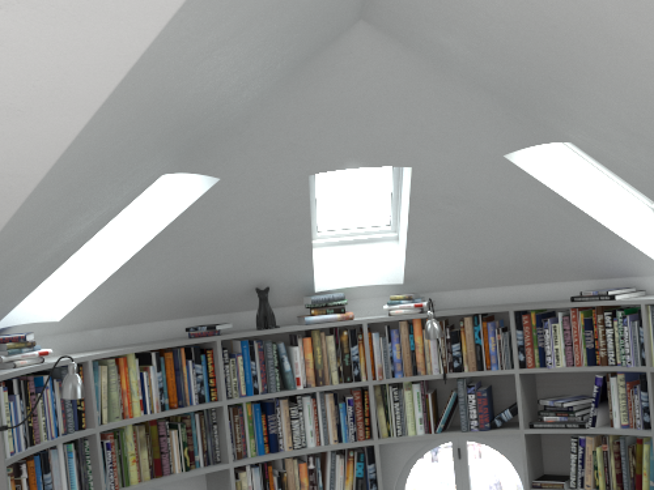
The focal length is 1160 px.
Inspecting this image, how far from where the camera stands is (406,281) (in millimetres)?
7491

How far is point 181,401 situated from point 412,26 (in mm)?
2850

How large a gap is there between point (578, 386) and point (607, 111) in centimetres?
283

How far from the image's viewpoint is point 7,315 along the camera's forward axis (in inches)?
242

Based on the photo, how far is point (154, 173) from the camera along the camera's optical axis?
542 centimetres

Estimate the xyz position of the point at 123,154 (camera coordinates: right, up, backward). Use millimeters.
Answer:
(-748, 332, -4429)

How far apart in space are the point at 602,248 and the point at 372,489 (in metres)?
2.11

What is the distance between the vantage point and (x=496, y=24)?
4.45 metres

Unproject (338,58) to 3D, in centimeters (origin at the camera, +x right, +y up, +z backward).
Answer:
(6, 90, -569)

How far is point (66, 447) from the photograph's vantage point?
20.5ft

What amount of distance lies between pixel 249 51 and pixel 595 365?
348cm

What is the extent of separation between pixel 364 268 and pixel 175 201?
1.68 metres

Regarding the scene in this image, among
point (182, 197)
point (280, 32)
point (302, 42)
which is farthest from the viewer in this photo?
point (182, 197)

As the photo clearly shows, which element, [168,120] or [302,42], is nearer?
[168,120]

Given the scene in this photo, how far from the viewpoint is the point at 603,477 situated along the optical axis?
269 inches

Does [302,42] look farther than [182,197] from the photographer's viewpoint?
No

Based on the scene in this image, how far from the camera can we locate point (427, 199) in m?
6.71

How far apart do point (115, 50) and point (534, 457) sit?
4794 millimetres

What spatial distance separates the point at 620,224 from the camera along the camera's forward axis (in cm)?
654

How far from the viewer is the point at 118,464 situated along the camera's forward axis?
21.6 feet

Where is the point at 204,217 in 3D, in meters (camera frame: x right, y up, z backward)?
(-0.66, 0.15, -6.40)

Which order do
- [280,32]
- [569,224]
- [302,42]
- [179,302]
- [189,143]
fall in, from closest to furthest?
[280,32] < [302,42] < [189,143] < [569,224] < [179,302]
